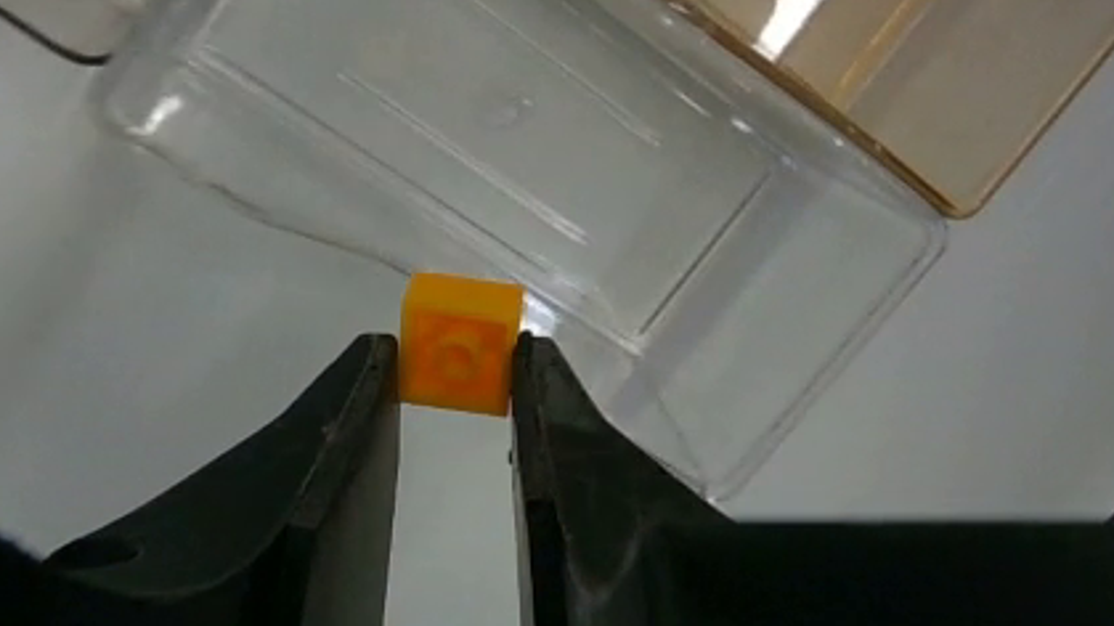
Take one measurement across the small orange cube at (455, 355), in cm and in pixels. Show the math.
True size ≈ 1.9 cm
Endpoints: (448, 406), (466, 280)
Apparent size = √((466 − 448)² + (406 − 280)²) = 127 px
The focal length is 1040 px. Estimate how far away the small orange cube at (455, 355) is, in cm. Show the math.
Distance from the camera = focal length × true size / apparent size = 1040 × 1.9 / 127 = 15.6 cm
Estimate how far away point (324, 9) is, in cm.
24.7
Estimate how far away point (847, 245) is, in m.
0.276
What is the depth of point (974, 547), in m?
0.034
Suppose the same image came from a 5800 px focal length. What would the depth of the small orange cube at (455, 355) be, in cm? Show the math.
Distance from the camera = focal length × true size / apparent size = 5800 × 1.9 / 127 = 86.8 cm
